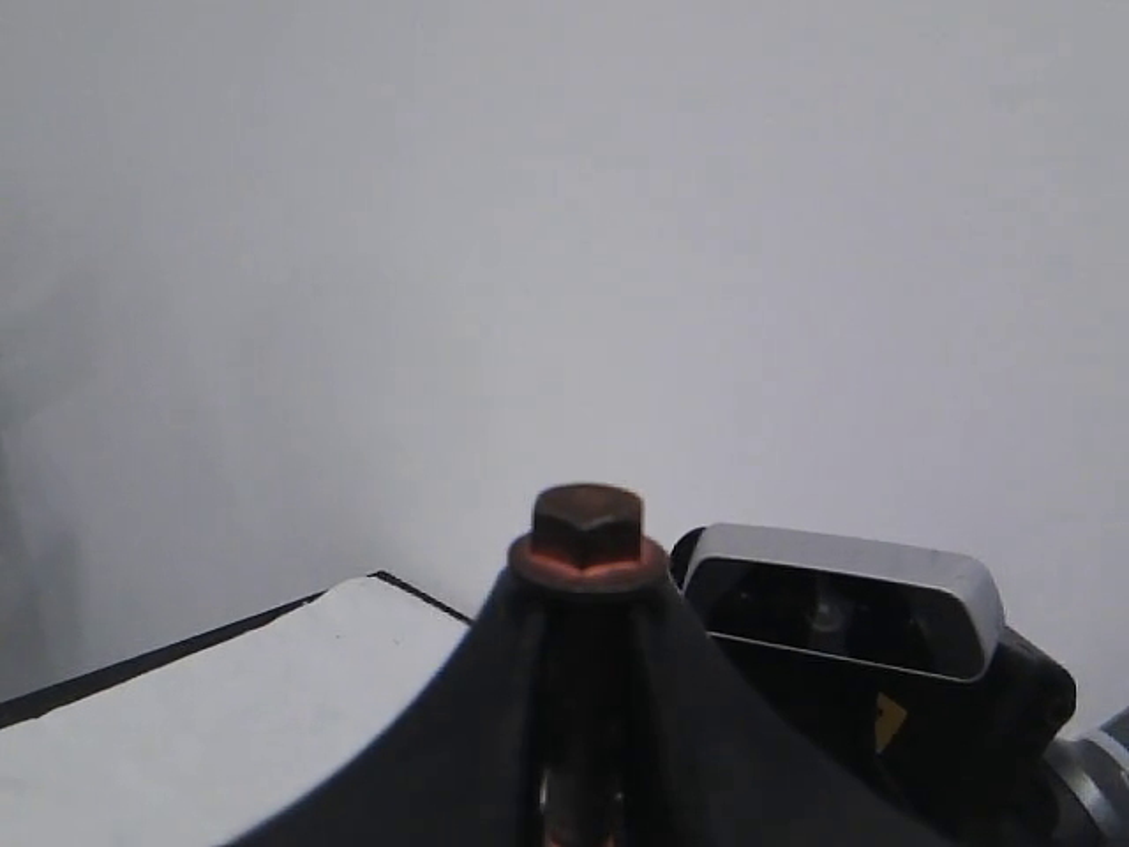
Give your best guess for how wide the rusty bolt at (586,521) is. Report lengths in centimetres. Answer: about 1.4 cm
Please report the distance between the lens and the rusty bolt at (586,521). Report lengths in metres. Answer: about 0.105 m
